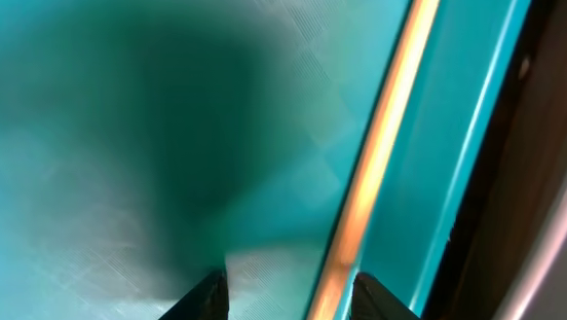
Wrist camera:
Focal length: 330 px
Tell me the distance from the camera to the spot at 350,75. 87 millimetres.
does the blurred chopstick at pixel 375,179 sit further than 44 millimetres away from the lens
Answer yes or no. Yes.
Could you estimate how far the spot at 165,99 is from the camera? 81 millimetres.
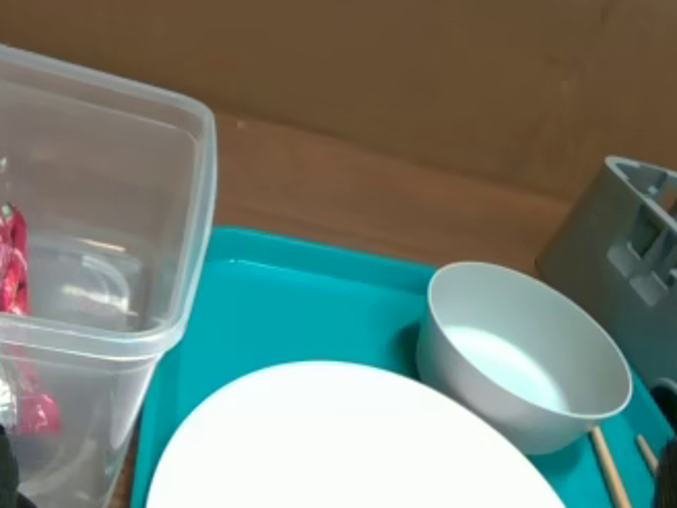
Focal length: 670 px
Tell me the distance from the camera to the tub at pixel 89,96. 317 millimetres.
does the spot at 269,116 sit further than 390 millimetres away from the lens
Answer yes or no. Yes.
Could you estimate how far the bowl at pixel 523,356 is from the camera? 414 millimetres.
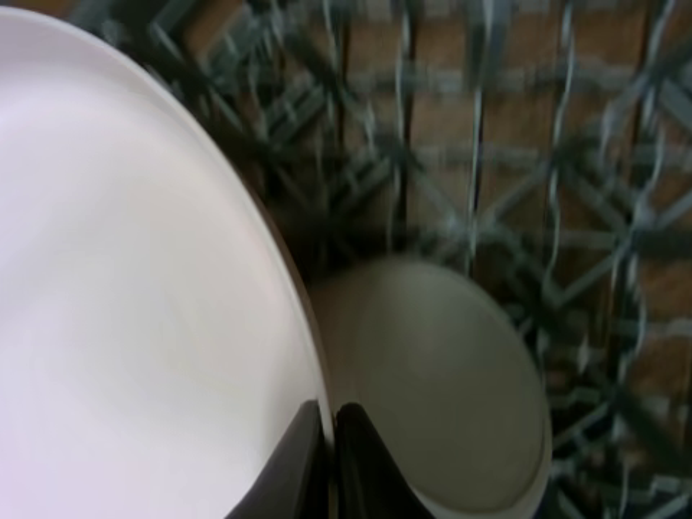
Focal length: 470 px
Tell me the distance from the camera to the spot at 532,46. 225 millimetres.
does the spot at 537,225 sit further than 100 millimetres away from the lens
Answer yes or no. Yes.
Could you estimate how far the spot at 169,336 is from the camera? 132 millimetres.
